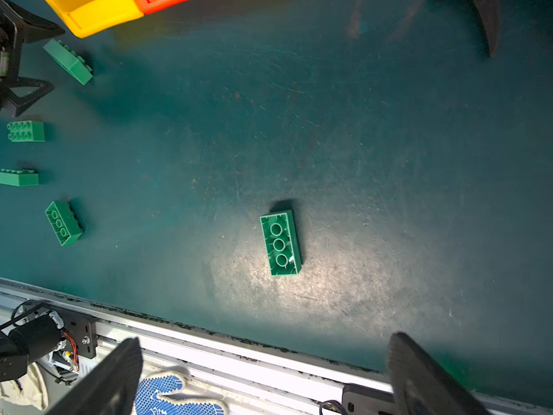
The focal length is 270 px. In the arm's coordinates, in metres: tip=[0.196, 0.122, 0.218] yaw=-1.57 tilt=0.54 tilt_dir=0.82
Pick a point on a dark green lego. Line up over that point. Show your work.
Dark green lego: pixel (278, 226)
Going straight down, the gripper lands at: (330, 229)
Error right in the image ≈ -0.053 m
Error up in the image ≈ 0.002 m
Image right, in the arm's axes = (cos(yaw), sin(yaw)) = (cos(-1.57), sin(-1.57)) = (0.001, -1.000)
Image up, in the arm's axes = (-sin(yaw), cos(yaw)) = (1.000, 0.001)
Move = error right × image right + error up × image up = -0.053 × (0.001, -1.000) + 0.002 × (1.000, 0.001) = (0.002, 0.053) m
New position = tip + move = (0.196, 0.122) + (0.002, 0.053) = (0.198, 0.175) m
Distance to move = √(0.002² + 0.053²) = 0.053 m
Lined up before the move (within 0.02 m)? 0.053 ≥ 0.02, so no
